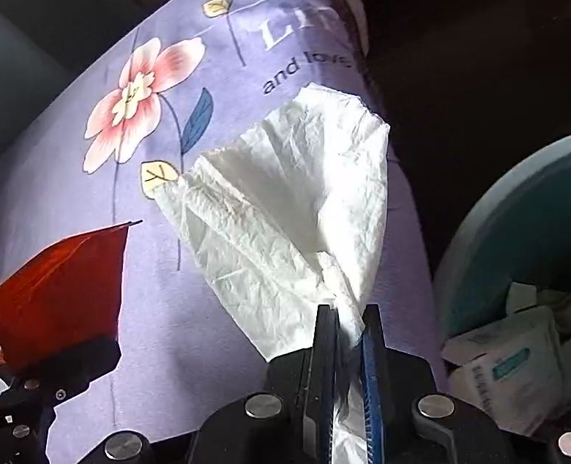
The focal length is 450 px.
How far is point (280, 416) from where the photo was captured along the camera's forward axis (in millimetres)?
78

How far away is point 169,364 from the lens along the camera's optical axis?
239 mm

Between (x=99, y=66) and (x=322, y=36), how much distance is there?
35.0 cm

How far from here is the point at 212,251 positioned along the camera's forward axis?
0.15 meters

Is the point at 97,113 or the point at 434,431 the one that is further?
the point at 97,113

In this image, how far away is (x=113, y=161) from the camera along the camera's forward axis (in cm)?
37.4

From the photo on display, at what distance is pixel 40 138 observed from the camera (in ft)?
1.74

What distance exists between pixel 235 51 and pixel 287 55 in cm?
6.9

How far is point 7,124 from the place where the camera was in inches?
25.22

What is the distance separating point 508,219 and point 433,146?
62.7cm

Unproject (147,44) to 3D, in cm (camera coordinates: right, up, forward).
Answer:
(-15.6, 20.1, 44.7)

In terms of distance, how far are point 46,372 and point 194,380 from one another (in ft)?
0.28

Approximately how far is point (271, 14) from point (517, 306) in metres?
0.29

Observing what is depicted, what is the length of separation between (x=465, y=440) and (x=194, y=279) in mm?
205

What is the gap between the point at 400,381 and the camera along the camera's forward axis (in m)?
0.09

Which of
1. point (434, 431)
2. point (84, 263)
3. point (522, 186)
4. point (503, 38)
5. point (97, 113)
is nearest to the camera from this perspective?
point (434, 431)

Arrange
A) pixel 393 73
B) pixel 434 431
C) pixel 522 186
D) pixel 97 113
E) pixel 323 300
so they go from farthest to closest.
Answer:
pixel 393 73 > pixel 97 113 > pixel 522 186 > pixel 323 300 > pixel 434 431

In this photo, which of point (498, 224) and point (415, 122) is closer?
point (498, 224)

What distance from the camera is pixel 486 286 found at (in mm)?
254

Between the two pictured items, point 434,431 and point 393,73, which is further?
point 393,73

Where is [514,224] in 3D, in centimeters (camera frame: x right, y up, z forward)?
(13.3, 0.3, 23.9)

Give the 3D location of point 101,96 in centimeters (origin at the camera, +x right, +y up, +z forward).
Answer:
(-21.1, 14.7, 46.1)

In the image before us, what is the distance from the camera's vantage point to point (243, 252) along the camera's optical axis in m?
0.14
